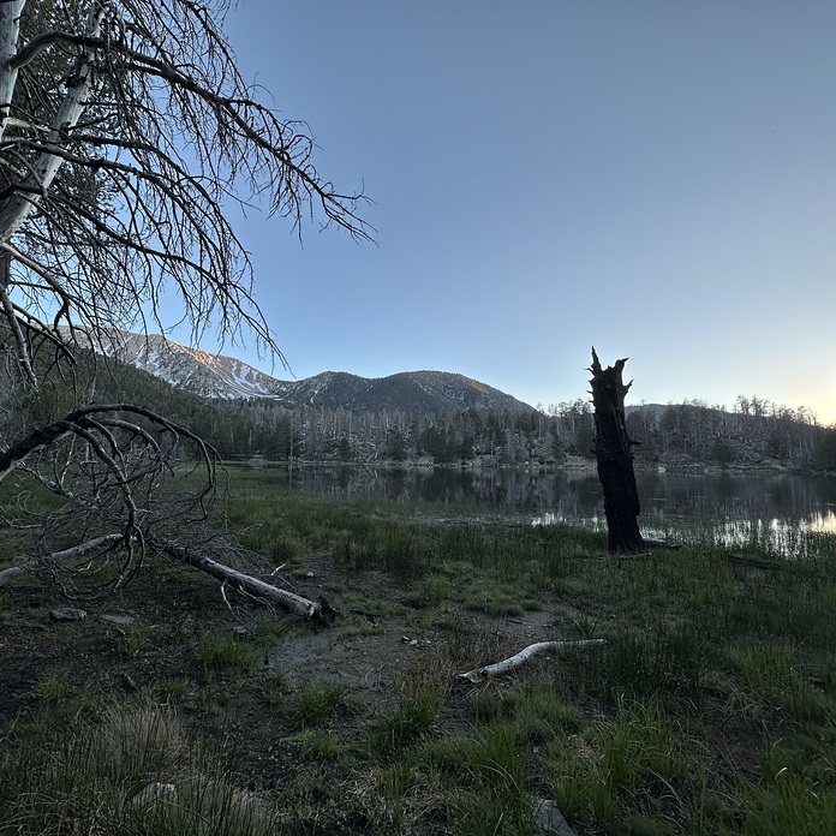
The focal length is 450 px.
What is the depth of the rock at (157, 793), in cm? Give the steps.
Endpoints: (132, 798), (177, 789)
Actual size ≈ 19.8 cm
Size in the image = √((177 - 132)² + (798 - 789)²) = 46 px
Distance from the camera = focal length · actual size / size in the image = 450 · 19.8 / 46 = 193.7 cm
